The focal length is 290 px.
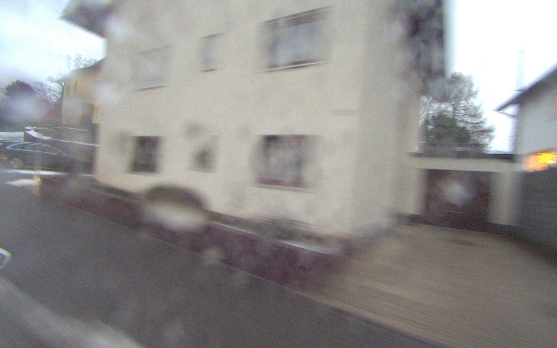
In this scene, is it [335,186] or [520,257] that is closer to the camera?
[335,186]

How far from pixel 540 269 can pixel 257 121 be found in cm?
674

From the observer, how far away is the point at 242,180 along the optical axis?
674 cm

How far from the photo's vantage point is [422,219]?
1145 cm

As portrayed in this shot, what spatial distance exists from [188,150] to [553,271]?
344 inches

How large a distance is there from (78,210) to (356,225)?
6.52 metres

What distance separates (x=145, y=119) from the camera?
8.71m

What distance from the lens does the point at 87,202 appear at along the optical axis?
6.97 m

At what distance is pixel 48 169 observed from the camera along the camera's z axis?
53.0 feet

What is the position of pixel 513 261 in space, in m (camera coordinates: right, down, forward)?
(5.29, 1.74, 6.49)

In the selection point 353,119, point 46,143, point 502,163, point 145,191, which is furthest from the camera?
point 46,143

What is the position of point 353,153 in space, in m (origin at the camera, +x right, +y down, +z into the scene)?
(1.39, -0.51, 5.41)

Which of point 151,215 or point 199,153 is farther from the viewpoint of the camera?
point 199,153

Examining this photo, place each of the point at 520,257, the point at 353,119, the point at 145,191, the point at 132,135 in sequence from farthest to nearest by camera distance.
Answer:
the point at 132,135 → the point at 145,191 → the point at 520,257 → the point at 353,119

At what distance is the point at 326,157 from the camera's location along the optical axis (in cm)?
570

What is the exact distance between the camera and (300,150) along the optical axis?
637cm

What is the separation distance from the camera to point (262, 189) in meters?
6.43

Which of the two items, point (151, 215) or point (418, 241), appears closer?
point (151, 215)

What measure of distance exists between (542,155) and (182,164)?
19299 millimetres

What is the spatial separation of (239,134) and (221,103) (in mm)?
1004

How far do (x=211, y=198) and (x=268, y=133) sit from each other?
2.21m

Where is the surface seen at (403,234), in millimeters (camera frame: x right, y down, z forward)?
(3791, 1545, 8734)

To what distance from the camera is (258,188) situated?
6.51 meters
